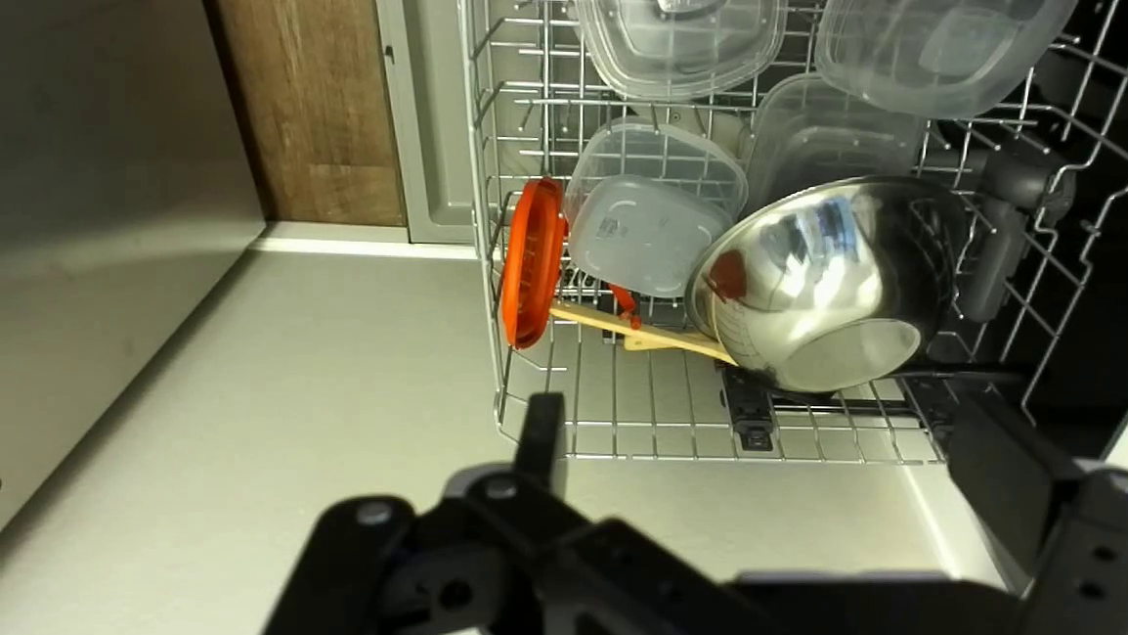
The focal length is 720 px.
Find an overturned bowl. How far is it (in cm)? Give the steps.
Position in the image: (826, 279)
Edges: (702, 330), (962, 243)
Apparent size = √((962 − 702)² + (330 − 243)²) = 274 px
Actual size ≈ 25.8 cm
Depth = focal length × actual size / apparent size = 720 × 25.8 / 274 = 67.8 cm
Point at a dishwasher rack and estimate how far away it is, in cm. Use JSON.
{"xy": [476, 158], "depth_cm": 55.6}
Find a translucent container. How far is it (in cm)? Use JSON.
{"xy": [650, 249], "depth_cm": 67.5}
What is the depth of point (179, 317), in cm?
98.9
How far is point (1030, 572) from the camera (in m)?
0.133
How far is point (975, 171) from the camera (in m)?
0.702
